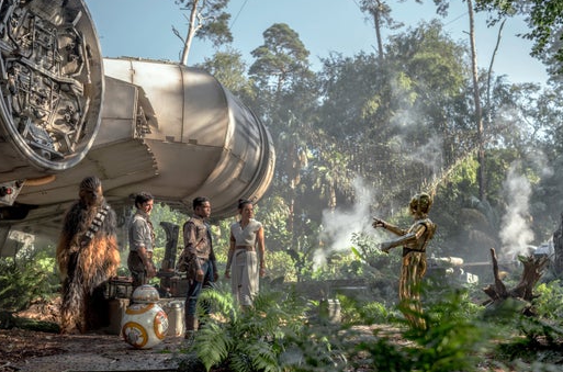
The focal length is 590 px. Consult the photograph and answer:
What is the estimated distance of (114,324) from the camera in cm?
836

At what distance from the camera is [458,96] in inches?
1560

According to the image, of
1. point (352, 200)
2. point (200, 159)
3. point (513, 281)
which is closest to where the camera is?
point (200, 159)

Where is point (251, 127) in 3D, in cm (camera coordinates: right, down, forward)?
(-65, -127, 1304)

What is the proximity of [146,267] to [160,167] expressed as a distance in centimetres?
393

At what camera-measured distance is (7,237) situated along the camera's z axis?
10.7 m

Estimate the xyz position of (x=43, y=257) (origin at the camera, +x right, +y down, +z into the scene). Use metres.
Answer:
(-6.38, 1.91, 15.65)

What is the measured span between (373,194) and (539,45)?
2676 centimetres

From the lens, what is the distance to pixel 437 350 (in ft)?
7.11

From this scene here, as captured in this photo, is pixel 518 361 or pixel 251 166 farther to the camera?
pixel 251 166

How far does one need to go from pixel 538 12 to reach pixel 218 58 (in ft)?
109

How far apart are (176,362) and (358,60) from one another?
124 feet

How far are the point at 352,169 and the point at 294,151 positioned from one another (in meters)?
3.84

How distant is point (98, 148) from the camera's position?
1016 cm

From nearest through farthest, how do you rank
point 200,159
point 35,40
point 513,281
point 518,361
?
point 518,361, point 35,40, point 200,159, point 513,281

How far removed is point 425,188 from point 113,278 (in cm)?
2598

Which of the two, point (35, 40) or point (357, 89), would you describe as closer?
point (35, 40)

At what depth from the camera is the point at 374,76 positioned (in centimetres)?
3973

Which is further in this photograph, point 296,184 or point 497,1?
point 296,184

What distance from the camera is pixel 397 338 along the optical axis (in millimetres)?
6601

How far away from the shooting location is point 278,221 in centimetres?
3409

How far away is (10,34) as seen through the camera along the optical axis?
725cm

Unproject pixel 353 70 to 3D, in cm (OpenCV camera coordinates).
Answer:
(488, -778, 4084)
